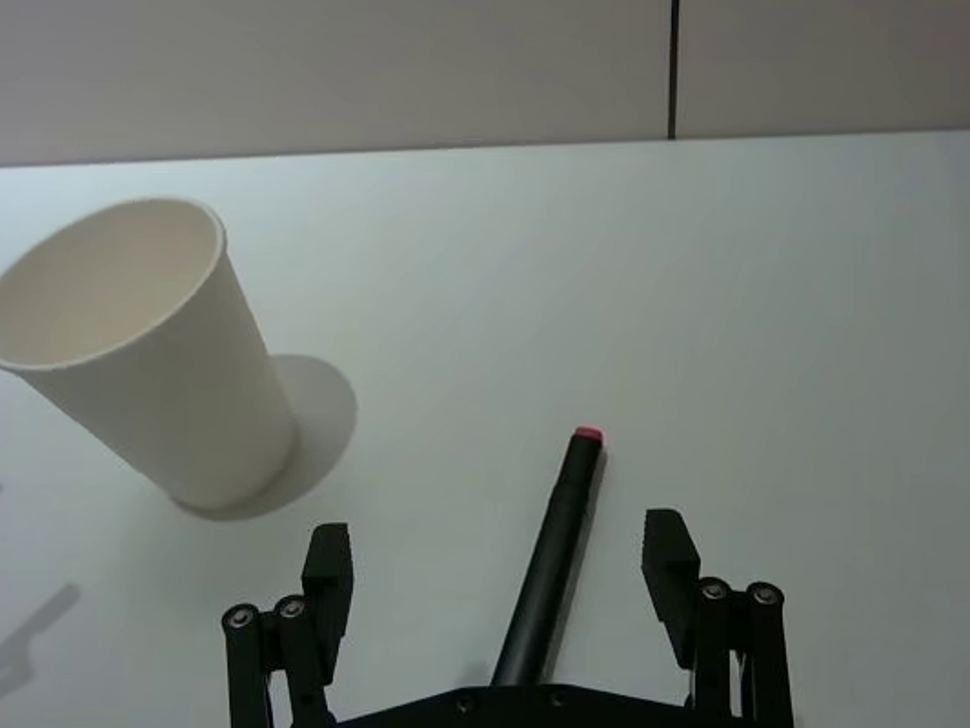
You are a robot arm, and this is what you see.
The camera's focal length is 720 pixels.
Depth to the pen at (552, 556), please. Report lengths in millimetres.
266mm

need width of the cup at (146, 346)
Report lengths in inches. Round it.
3in

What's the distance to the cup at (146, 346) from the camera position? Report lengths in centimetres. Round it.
23cm

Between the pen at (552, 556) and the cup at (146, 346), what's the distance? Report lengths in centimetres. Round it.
16cm

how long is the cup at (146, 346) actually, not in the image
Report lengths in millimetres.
130mm

